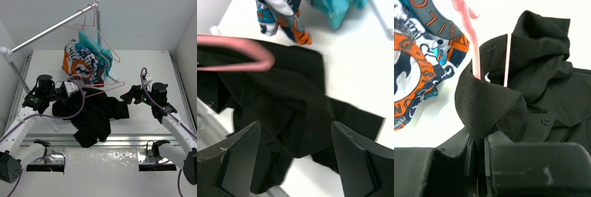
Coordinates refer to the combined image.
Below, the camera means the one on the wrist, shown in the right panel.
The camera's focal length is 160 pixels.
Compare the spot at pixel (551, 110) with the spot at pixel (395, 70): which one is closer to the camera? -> the spot at pixel (395, 70)
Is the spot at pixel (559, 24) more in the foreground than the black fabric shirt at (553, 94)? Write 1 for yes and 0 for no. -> 0
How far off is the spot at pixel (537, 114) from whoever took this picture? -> 273 mm
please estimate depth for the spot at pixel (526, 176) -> 30 mm
